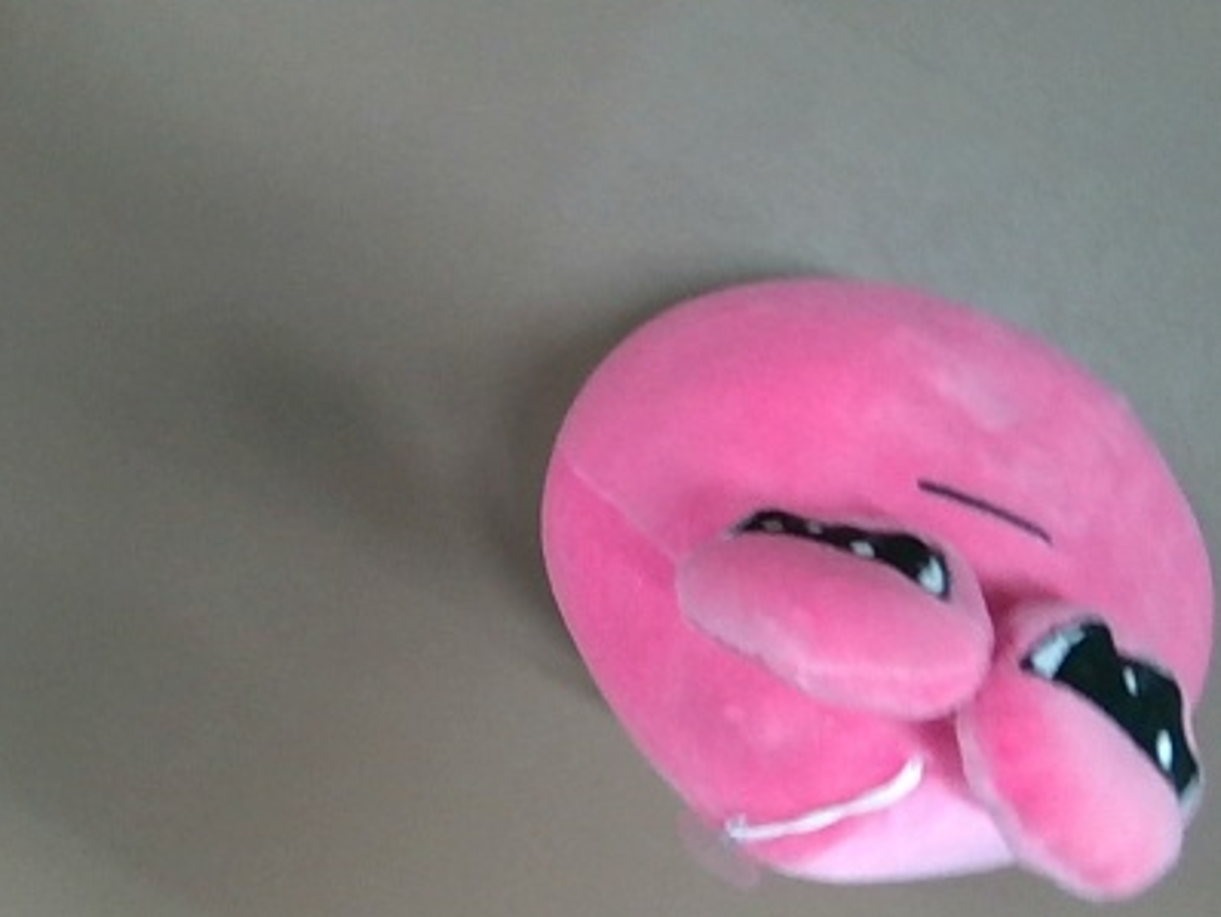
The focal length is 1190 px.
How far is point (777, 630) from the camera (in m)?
0.219
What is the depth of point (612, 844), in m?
0.436
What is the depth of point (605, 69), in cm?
36.4
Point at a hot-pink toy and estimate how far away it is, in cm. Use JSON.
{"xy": [882, 584], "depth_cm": 22.1}
